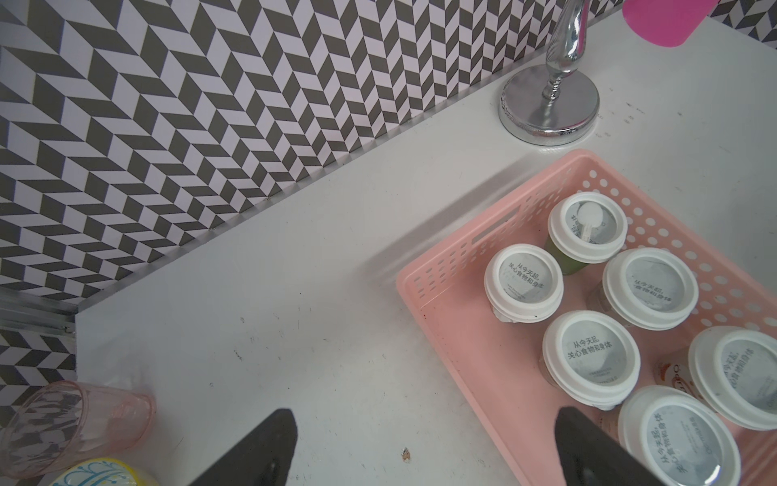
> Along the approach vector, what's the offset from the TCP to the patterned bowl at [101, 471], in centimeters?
Approx. 7.0 centimeters.
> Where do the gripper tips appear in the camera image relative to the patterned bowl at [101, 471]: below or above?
Above.
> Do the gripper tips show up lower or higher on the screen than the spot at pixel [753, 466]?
Higher.
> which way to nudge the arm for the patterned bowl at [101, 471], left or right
Left.
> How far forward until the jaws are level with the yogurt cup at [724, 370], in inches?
Approx. 3.8 inches.
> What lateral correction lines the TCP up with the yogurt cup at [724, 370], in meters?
Right 0.261 meters.
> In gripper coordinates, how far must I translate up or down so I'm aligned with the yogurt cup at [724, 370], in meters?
Down 0.090 meters.
